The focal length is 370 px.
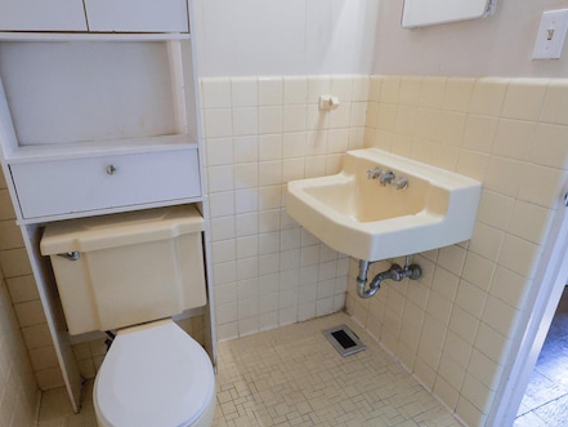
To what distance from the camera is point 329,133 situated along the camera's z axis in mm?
1622

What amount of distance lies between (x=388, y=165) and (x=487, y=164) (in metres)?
0.33

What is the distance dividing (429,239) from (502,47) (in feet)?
1.94

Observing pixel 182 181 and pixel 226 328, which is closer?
pixel 182 181

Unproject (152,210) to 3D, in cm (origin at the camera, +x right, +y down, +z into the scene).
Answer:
(-47, -1, 128)

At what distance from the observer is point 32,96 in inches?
44.2

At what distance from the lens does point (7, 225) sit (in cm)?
117

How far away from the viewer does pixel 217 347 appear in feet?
5.47

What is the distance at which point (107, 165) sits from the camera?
1.06 meters

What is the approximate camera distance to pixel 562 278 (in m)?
1.15

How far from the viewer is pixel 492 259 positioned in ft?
4.04

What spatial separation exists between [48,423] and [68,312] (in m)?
0.49

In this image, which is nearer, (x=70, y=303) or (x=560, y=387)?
(x=70, y=303)

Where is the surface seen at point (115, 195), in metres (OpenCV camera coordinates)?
(-0.52, -0.05, 1.10)

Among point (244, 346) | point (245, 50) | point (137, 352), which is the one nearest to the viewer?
point (137, 352)

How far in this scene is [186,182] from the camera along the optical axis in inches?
46.7

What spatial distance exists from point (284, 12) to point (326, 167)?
2.07 ft

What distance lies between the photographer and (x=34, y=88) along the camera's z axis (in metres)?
1.12

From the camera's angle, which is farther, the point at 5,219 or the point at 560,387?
the point at 560,387

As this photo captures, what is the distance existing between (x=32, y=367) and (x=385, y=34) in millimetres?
1925

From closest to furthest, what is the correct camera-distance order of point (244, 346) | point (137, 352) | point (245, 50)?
point (137, 352) < point (245, 50) < point (244, 346)

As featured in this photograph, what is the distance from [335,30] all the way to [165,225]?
1.00 m

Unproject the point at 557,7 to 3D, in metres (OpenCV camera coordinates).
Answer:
(0.68, -0.52, 1.01)
